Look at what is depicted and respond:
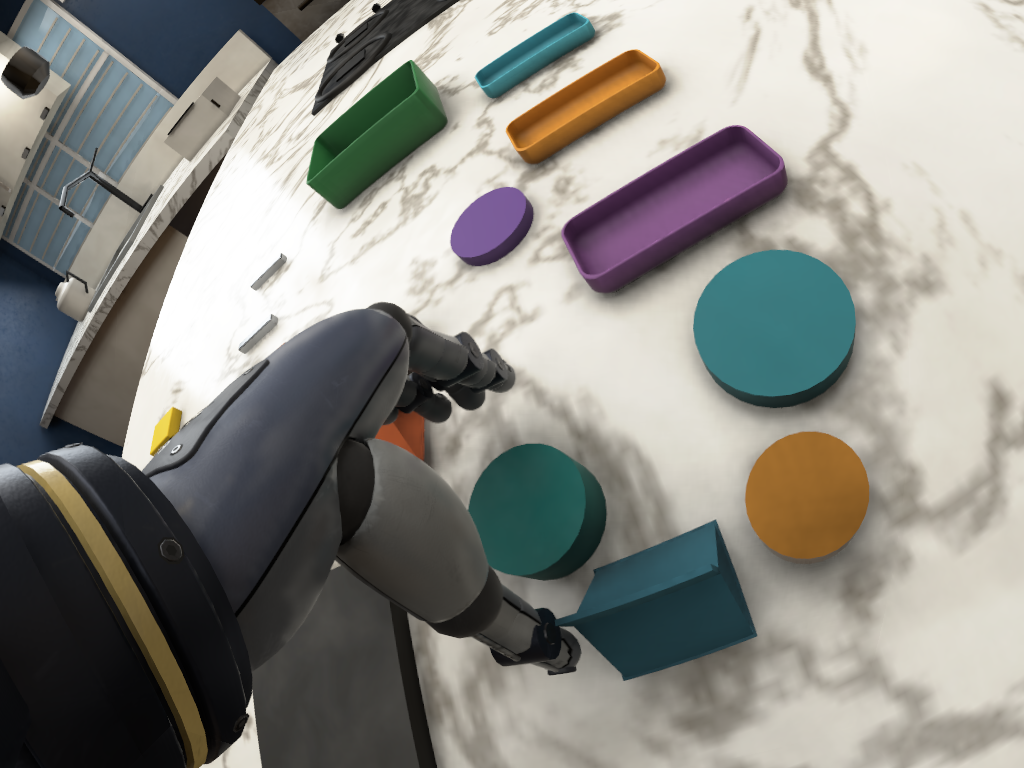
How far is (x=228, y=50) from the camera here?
2210mm

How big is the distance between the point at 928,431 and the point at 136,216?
4.123 meters

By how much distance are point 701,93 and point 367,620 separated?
373mm

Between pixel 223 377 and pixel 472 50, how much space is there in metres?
0.476

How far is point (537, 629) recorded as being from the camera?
13.4 cm

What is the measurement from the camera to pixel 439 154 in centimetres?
42.3

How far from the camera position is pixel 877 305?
17.2cm

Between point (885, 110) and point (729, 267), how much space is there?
0.151 meters

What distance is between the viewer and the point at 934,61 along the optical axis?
0.187 m

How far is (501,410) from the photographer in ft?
0.848

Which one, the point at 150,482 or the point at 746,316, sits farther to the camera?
the point at 746,316

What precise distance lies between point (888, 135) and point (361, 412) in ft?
0.932

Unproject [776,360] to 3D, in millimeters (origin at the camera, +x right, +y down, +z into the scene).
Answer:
(103, -9, 178)

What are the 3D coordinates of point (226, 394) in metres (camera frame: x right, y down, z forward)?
(-0.061, 0.002, 0.096)

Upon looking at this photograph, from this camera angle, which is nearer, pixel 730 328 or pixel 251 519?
pixel 251 519

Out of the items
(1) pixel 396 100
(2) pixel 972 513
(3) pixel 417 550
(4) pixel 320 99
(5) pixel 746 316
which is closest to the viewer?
(3) pixel 417 550

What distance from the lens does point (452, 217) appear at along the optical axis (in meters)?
0.362

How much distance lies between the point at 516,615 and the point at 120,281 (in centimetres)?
283.5

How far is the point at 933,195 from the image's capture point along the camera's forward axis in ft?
0.556

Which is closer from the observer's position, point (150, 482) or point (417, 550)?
point (150, 482)

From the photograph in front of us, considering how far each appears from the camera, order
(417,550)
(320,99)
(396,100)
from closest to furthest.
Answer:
(417,550) < (396,100) < (320,99)

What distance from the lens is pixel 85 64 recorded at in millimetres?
1934

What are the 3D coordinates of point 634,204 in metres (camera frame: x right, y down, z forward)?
(0.068, -0.099, 0.262)
